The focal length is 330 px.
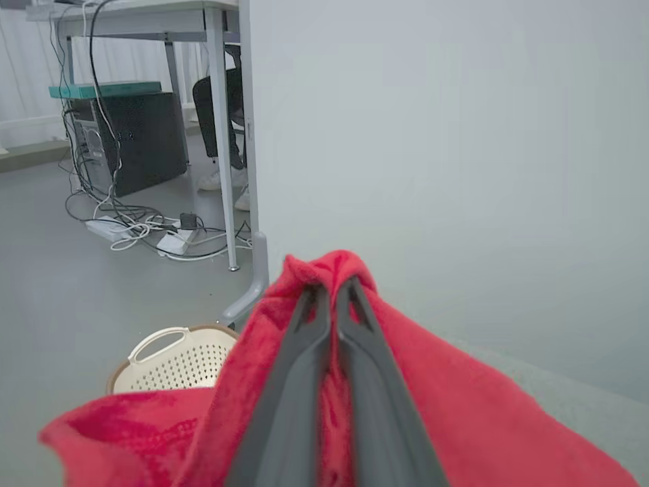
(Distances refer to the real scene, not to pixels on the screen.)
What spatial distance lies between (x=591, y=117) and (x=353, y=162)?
38.7cm

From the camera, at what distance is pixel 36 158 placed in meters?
2.26

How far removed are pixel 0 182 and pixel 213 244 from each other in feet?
5.17

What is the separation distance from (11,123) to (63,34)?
126.5 cm

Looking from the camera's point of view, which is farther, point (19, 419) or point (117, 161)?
point (117, 161)

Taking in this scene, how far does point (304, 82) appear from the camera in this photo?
0.66 metres

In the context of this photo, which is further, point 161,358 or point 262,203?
point 262,203

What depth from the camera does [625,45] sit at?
0.41m

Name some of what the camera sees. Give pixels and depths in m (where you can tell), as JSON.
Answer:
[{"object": "desk", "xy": [218, 84], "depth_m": 0.978}, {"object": "grey floor", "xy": [8, 304], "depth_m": 1.011}, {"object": "garment", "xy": [481, 419]}, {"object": "cream perforated basket", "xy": [177, 358], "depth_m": 0.684}, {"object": "black computer tower", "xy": [130, 141], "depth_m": 1.678}, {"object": "pale partition", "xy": [514, 170], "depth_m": 0.528}]

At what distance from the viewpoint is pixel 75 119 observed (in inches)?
61.91

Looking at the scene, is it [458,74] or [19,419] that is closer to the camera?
[458,74]

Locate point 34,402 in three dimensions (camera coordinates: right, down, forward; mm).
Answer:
(-642, 350, 721)

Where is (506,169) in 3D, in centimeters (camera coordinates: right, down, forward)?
(29.8, -12.1, 53.4)

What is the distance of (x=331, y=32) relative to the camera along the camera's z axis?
1.950 feet

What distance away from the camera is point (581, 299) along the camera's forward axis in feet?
1.79

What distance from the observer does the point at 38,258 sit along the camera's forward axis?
1244mm

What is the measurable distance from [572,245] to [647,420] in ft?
1.02

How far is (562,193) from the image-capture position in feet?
1.66
